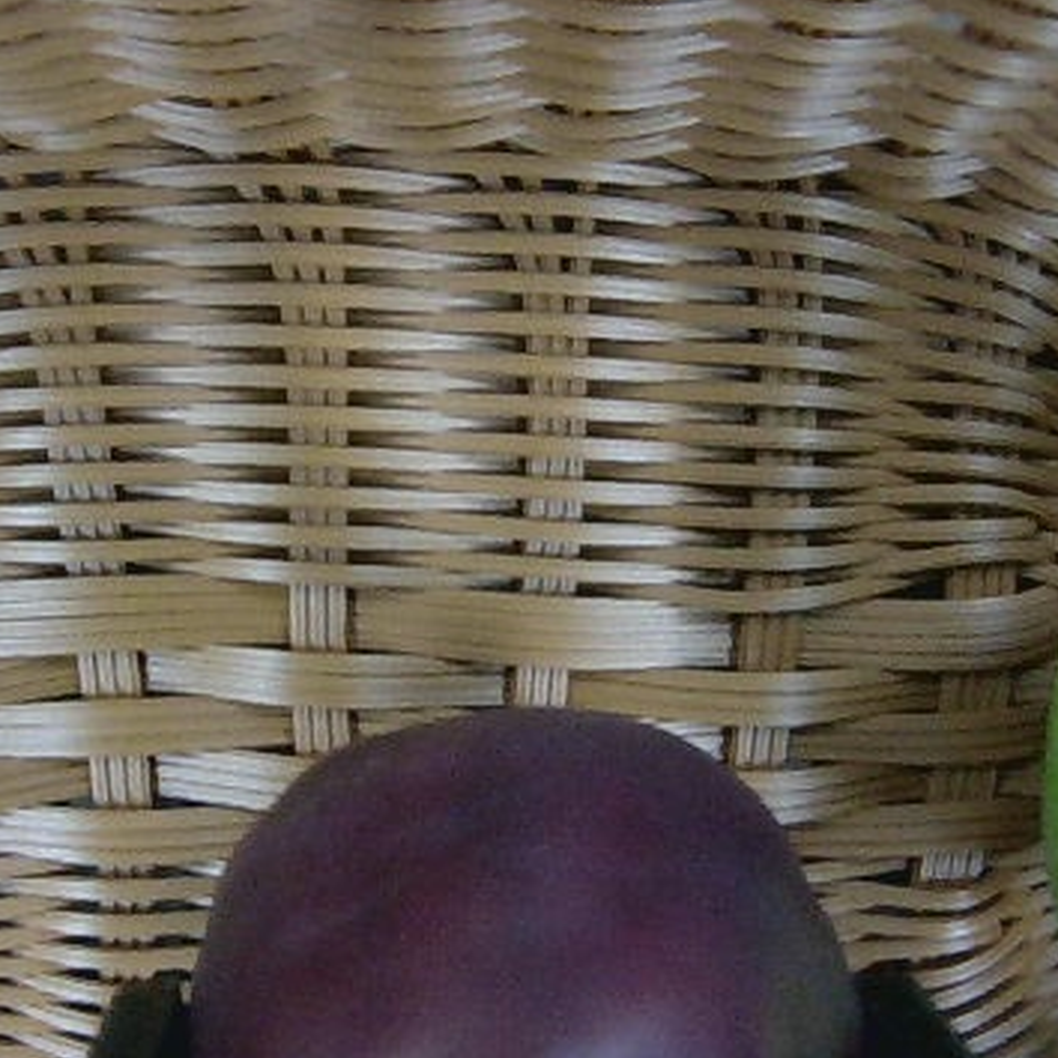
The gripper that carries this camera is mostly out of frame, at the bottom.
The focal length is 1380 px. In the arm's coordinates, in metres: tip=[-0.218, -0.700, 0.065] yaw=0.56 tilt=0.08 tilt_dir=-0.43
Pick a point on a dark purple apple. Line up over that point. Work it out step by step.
Dark purple apple: pixel (530, 1002)
Spot straight below the gripper: (471, 864)
Gap right in the image ≈ -0.003 m
Gap up in the image ≈ 0.023 m (measured in the arm's xy plane; from this camera angle, the point appears below the landing spot)
Image right, in the arm's axes = (cos(yaw), sin(yaw)) = (cos(0.56), sin(0.56)) = (0.847, 0.531)
Image up, in the arm's axes = (-sin(yaw), cos(yaw)) = (-0.531, 0.847)
Move = gap right × image right + gap up × image up = -0.003 × (0.847, 0.531) + 0.023 × (-0.531, 0.847) = (-0.015, 0.018) m
Goal = tip + move = (-0.218, -0.700) + (-0.015, 0.018) = (-0.233, -0.682) m
Length of the move = √((-0.015)² + 0.018²) = 0.023 m
Lined up to begin with (within 0.02 m)? 0.023 ≥ 0.02, so no
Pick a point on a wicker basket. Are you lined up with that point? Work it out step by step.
Wicker basket: pixel (106, 321)
Spot straight below the gripper: (471, 864)
Gap right in the image ≈ -0.050 m
Gap up in the image ≈ 0.083 m
Image right, in the arm's axes = (cos(yaw), sin(yaw)) = (cos(0.56), sin(0.56)) = (0.847, 0.531)
Image up, in the arm's axes = (-sin(yaw), cos(yaw)) = (-0.531, 0.847)
Move = gap right × image right + gap up × image up = -0.050 × (0.847, 0.531) + 0.083 × (-0.531, 0.847) = (-0.086, 0.044) m
Goal = tip + move = (-0.218, -0.700) + (-0.086, 0.044) = (-0.304, -0.656) m
Length of the move = √((-0.086)² + 0.044²) = 0.097 m
Lined up (within 0.02 m)? 0.097 ≥ 0.02, so no
